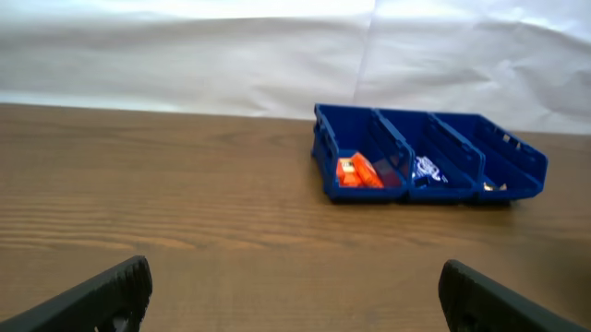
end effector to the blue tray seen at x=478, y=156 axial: 29.7 centimetres
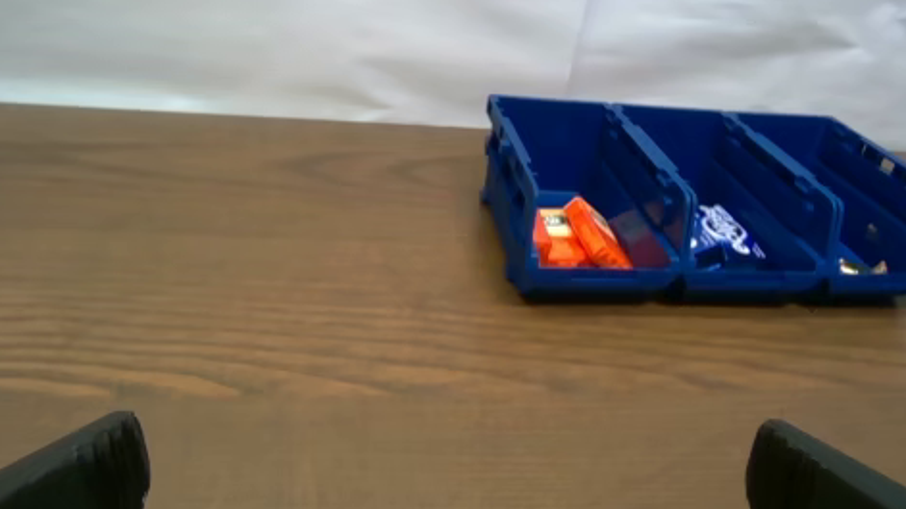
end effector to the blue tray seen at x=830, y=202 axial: 29.7 centimetres
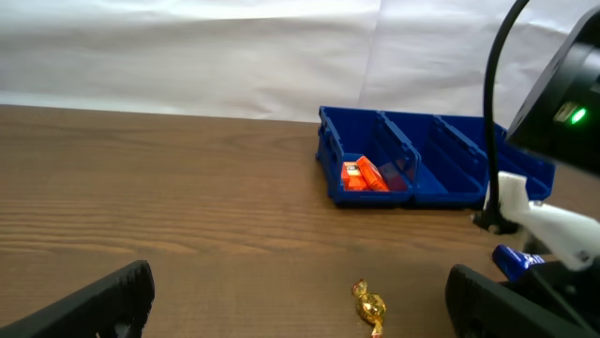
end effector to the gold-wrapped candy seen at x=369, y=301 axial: 12.4 centimetres
